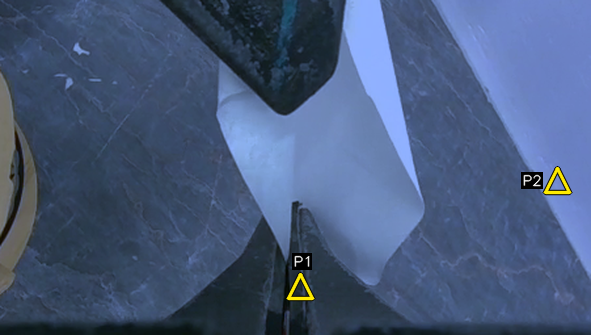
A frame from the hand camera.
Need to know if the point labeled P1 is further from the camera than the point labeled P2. No.
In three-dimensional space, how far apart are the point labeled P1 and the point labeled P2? Going straight from the point labeled P1 to the point labeled P2 covers 61 cm.
